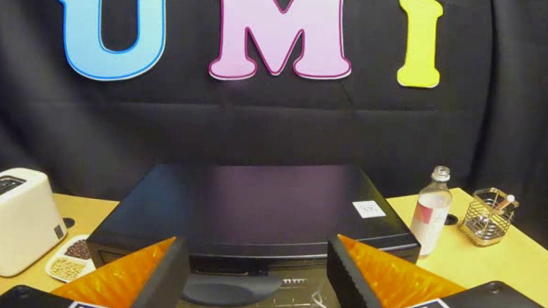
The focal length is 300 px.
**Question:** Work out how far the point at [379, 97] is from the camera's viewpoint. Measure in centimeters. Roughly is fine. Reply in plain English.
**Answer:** Relative to the camera, the point at [379, 97] sits at a depth of 79 centimeters.

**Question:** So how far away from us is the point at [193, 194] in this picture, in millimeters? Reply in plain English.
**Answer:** In camera coordinates, the point at [193, 194] has a depth of 358 millimeters.

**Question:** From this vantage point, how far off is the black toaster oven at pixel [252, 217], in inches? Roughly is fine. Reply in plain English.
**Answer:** Seen from the camera, the black toaster oven at pixel [252, 217] lies at a depth of 12 inches.

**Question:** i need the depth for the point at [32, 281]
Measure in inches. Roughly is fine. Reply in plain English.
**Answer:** The point at [32, 281] lies at roughly 14 inches from the camera.

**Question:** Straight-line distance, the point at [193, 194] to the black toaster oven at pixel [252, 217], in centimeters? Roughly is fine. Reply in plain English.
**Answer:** The direct distance between the point at [193, 194] and the black toaster oven at pixel [252, 217] works out to 9 centimeters.

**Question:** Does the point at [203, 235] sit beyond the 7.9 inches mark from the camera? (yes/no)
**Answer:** yes

